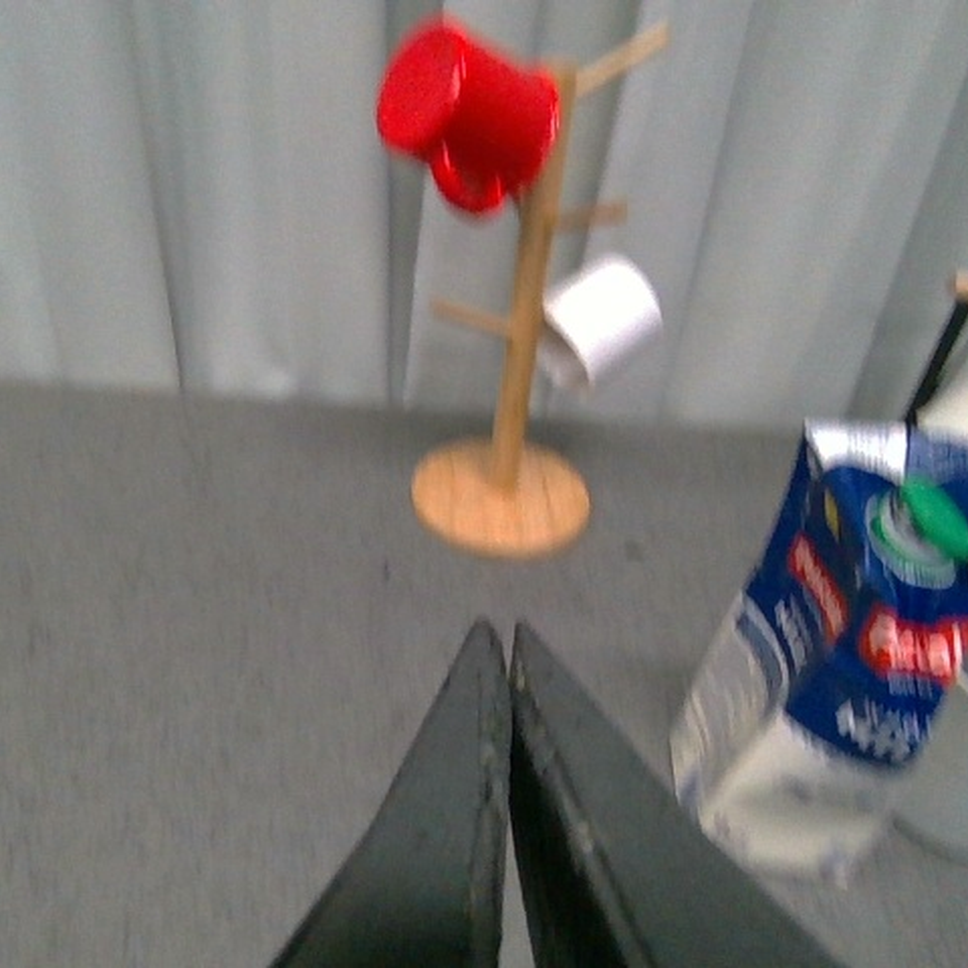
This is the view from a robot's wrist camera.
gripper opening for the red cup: 6.3 centimeters.
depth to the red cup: 39.1 centimeters.
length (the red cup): 9.3 centimeters.
